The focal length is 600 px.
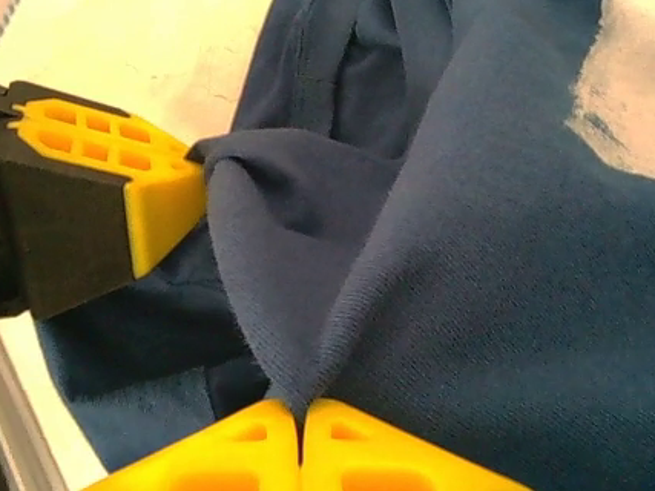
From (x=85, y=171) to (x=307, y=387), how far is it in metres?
0.11

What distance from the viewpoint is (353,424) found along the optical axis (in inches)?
3.28

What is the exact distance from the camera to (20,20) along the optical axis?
0.52 m

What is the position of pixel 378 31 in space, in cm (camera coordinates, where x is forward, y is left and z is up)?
(25.4, -2.2, 9.2)

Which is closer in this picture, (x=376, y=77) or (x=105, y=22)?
(x=376, y=77)

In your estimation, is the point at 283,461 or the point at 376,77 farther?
the point at 376,77

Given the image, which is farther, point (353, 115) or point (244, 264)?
point (353, 115)

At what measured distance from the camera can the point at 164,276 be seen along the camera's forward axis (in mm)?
208

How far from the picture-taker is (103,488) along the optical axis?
0.07 m

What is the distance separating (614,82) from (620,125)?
1.5 cm

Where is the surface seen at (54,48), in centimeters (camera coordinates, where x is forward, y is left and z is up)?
(47.0, 22.4, 16.1)

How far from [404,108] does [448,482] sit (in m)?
0.19

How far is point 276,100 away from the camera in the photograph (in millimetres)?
280

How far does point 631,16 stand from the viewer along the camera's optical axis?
18.5 centimetres

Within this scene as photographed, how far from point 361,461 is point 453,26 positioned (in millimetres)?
182

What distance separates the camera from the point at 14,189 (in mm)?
159

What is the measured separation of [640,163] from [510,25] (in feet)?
0.18

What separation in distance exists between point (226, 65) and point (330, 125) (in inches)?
4.06

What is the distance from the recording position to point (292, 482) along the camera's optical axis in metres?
0.07

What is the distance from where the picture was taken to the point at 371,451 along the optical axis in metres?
0.07

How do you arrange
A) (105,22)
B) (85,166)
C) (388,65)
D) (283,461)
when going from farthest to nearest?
(105,22), (388,65), (85,166), (283,461)

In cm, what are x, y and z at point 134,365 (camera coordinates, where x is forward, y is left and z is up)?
(21.1, 6.8, -4.2)

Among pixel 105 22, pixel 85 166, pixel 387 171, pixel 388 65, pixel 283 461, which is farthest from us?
pixel 105 22
